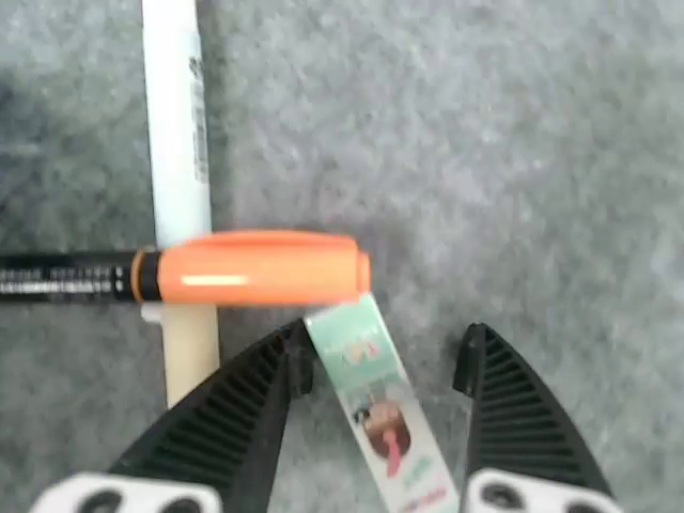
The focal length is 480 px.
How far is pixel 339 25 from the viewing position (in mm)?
126

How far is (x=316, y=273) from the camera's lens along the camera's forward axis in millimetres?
100

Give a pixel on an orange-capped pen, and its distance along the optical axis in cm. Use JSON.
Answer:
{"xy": [258, 268], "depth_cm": 9.9}

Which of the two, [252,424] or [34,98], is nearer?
[252,424]

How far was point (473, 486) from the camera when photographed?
74mm

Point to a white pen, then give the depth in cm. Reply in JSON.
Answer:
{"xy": [176, 128], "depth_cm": 11.3}

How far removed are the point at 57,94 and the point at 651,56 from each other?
158 millimetres

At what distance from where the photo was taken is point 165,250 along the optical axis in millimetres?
104

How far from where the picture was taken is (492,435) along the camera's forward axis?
8.9 centimetres

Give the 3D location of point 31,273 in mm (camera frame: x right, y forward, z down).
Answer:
(-69, 104, 3)

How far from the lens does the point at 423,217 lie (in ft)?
0.420

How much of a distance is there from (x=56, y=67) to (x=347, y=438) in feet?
0.389

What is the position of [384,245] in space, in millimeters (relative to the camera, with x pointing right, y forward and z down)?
(8, 127, -3)

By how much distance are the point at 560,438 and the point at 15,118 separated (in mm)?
141

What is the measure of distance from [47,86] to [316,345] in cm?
9.2

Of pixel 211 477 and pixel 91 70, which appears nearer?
pixel 211 477

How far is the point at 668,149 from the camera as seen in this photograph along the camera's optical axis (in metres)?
0.135

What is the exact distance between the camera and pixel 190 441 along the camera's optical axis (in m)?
0.087

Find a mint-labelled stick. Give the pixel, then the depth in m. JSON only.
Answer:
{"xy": [374, 397], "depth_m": 0.123}

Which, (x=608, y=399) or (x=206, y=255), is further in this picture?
(x=608, y=399)
